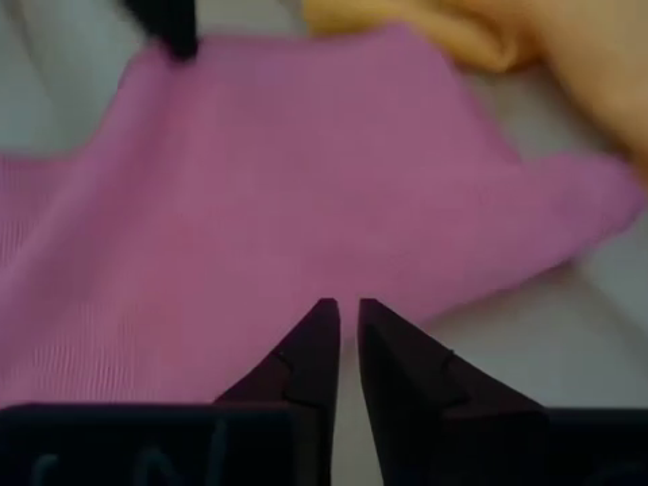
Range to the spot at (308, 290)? Close to 15.5 centimeters.
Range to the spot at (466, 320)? Close to 15.0 centimeters.
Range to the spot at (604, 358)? Close to 14.1 centimeters.
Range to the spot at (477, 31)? Close to 20.0 centimeters.
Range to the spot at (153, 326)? Close to 15.1 centimeters.
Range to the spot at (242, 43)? Close to 21.2 centimeters.
